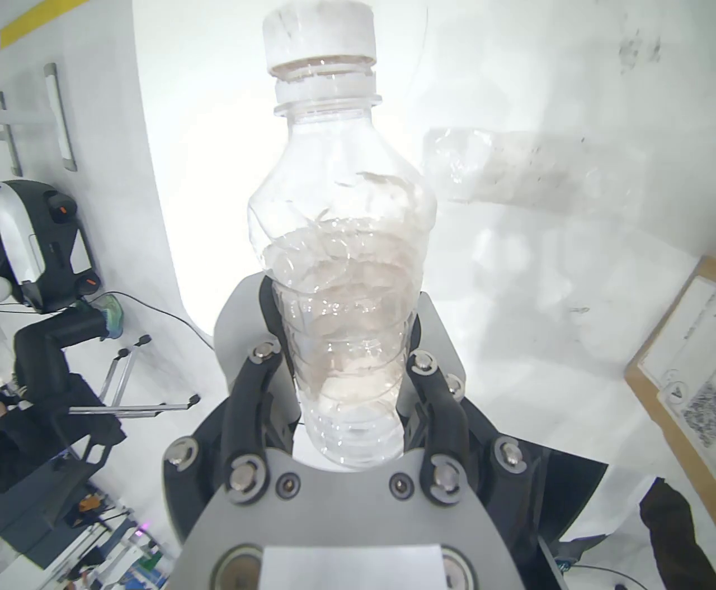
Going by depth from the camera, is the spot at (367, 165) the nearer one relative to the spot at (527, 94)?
yes
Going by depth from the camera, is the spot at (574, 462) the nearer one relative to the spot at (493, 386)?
no
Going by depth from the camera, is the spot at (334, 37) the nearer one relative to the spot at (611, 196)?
yes
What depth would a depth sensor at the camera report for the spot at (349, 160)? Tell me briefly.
The camera is 3.0 inches from the spot at (349, 160).
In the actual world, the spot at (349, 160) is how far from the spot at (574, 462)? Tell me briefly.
They're about 33.6 inches apart.
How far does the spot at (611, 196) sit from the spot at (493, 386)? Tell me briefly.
7.0 inches
